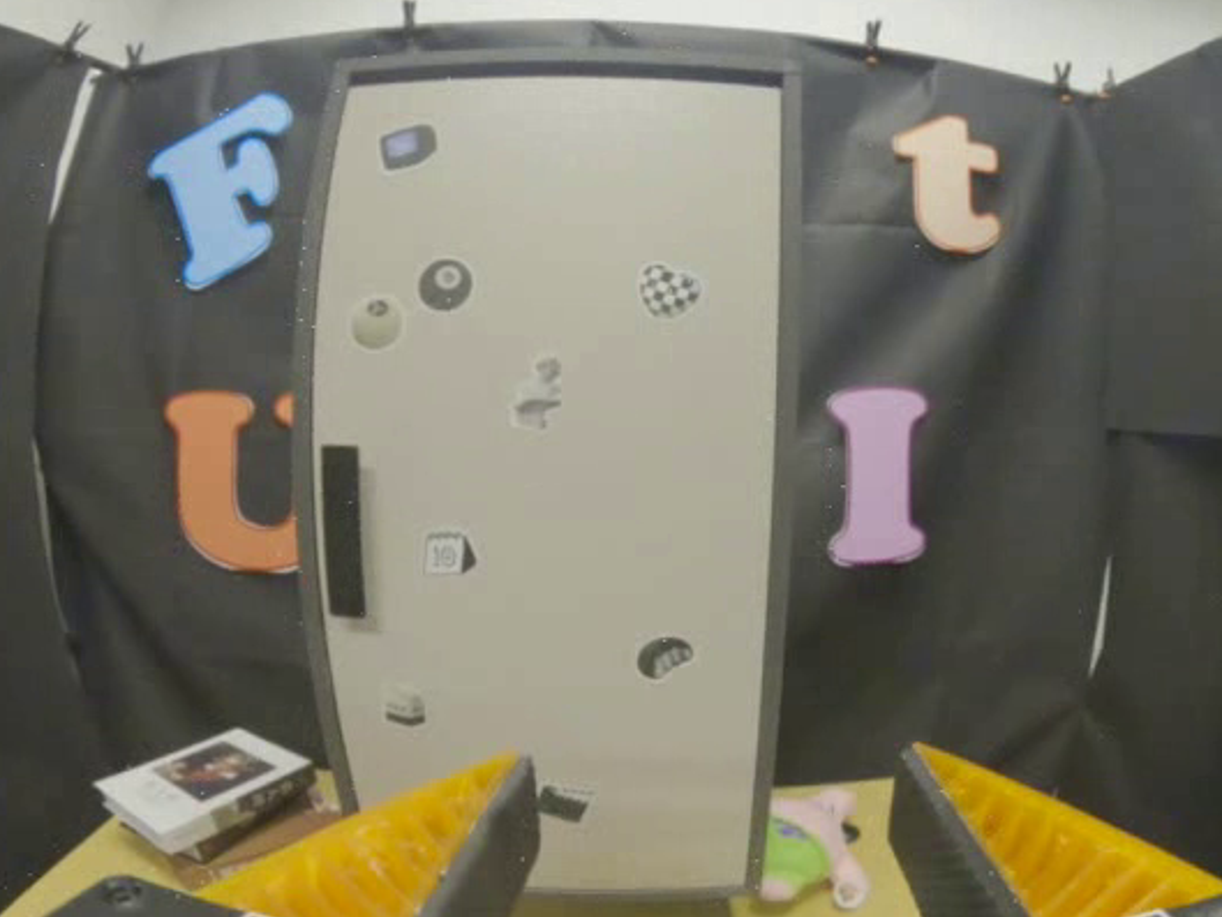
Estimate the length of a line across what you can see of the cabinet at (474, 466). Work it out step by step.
Physical span ≈ 35.6 cm
Edge pixels: (310, 461), (777, 477)
Span in the image = sqrt((777 - 310)^2 + (477 - 461)^2) = 467 px
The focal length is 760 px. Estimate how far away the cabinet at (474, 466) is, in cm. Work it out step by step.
Distance = focal length * physical span / span in the image = 760 * 35.6 / 467 = 57.9 cm
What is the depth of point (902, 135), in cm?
111.5
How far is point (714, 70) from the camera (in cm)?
52.5
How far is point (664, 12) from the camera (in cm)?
105.6
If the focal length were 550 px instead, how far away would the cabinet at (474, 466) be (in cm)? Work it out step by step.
Distance = focal length * physical span / span in the image = 550 * 35.6 / 467 = 41.9 cm
